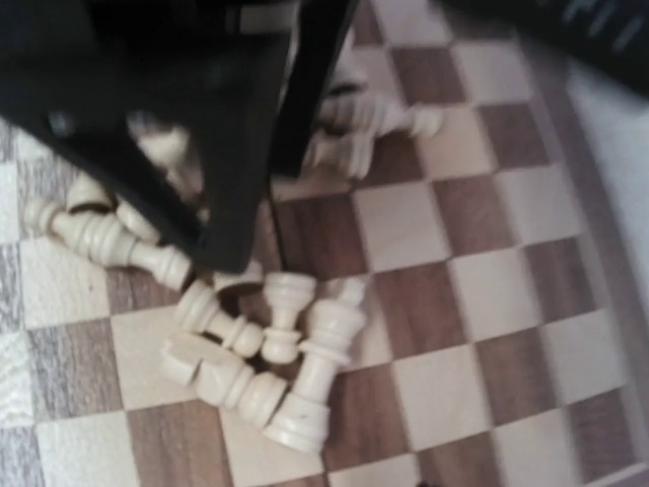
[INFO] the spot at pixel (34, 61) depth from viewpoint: 8.0 centimetres.
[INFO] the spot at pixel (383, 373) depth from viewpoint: 16.6 centimetres.
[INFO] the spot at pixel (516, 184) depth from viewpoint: 19.6 centimetres.
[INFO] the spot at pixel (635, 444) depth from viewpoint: 17.2 centimetres.
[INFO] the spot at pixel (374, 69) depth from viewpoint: 20.1 centimetres.
